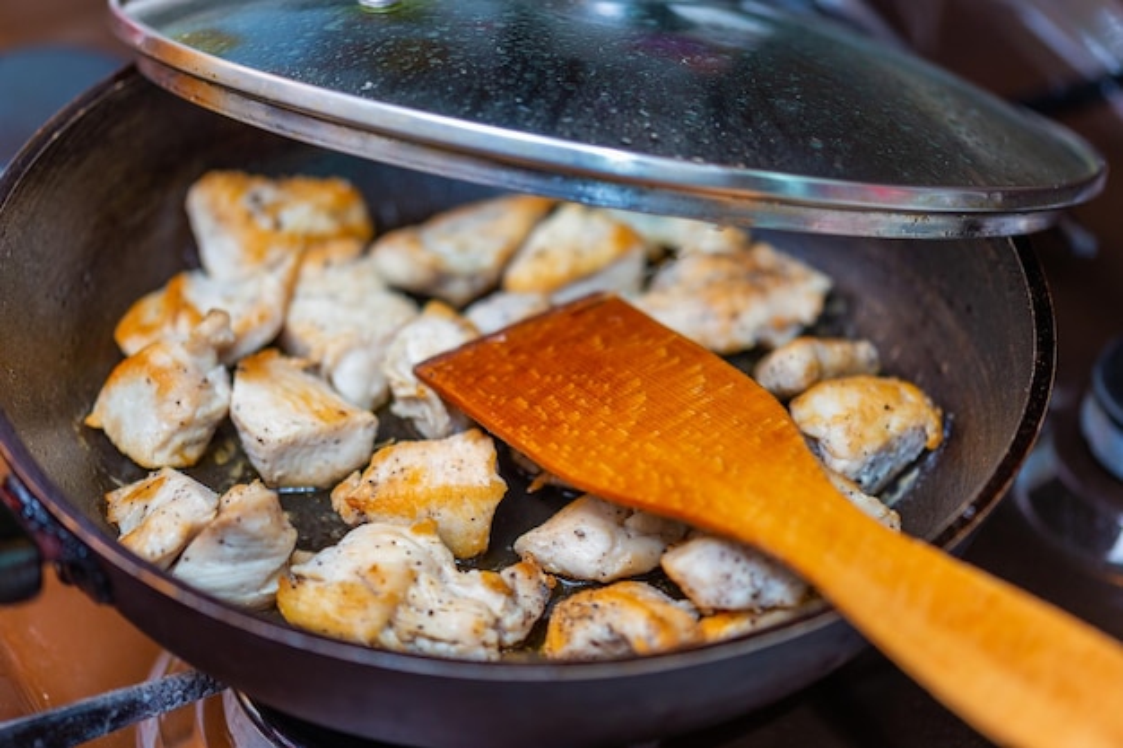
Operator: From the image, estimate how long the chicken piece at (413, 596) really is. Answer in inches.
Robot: Approximately 2.6 inches
